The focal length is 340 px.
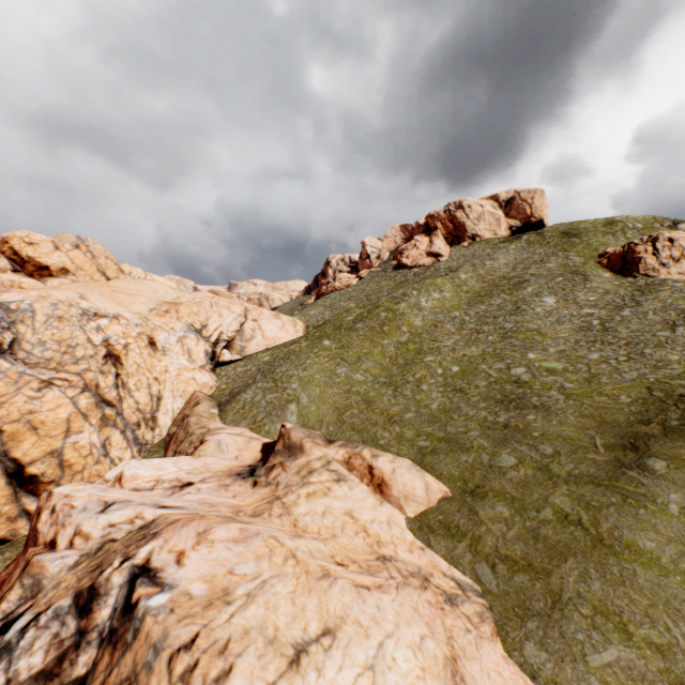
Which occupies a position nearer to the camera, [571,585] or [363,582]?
[363,582]

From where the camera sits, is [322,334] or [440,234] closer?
[322,334]

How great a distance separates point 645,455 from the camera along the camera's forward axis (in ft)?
55.7

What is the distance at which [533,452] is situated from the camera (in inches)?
781

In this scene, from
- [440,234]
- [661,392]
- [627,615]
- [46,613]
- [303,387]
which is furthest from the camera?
[440,234]

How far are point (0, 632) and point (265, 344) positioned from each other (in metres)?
37.6

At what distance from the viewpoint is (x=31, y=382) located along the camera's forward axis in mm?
21703

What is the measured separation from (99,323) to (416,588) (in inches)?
1101

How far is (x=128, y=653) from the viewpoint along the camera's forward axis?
7.38 meters

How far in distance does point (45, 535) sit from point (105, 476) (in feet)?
23.4

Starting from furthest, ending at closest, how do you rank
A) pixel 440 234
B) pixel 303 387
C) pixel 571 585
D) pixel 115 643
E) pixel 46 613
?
pixel 440 234
pixel 303 387
pixel 571 585
pixel 46 613
pixel 115 643

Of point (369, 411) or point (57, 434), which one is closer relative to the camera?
point (57, 434)

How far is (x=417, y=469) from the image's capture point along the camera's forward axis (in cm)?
1947

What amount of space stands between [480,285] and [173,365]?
1791 inches

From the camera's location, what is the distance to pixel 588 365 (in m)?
28.4

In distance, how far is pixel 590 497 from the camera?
50.7 feet

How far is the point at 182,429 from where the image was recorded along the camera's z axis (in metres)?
27.4

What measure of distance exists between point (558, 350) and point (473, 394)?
33.9 ft

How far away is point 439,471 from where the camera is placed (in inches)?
802

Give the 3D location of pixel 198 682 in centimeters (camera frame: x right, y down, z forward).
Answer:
(-274, 646, 651)

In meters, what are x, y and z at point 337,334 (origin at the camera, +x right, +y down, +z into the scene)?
(-0.59, -0.98, 41.97)

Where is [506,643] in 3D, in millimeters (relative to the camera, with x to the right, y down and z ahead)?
(5157, 9457, 10750)

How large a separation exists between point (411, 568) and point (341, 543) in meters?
2.78
